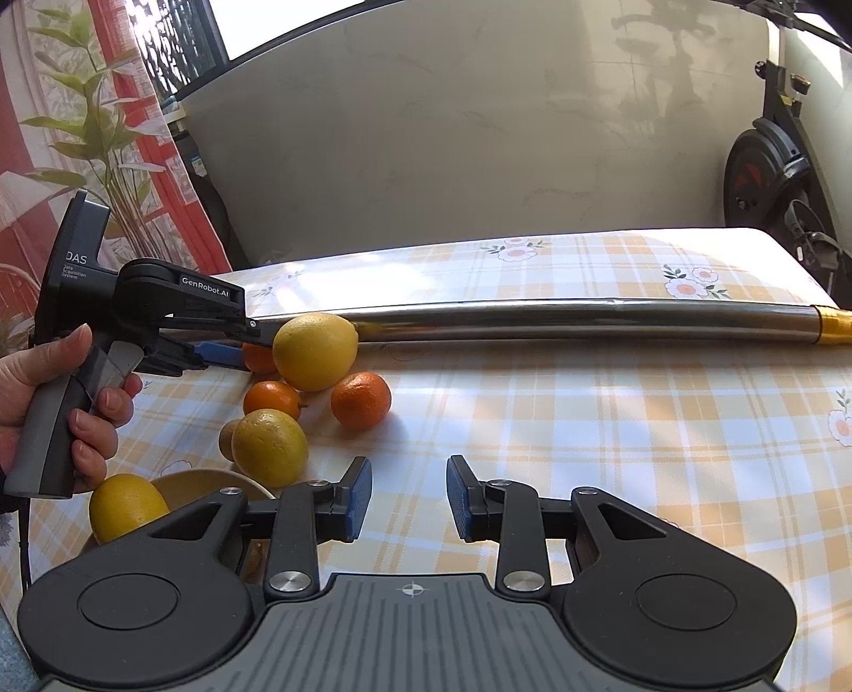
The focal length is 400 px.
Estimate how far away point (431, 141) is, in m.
1.207
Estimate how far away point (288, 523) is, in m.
0.077
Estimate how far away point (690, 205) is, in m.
1.041
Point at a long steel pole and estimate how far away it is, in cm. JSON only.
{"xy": [559, 318], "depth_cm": 25.2}
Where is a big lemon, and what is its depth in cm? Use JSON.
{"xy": [315, 351], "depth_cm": 26.3}
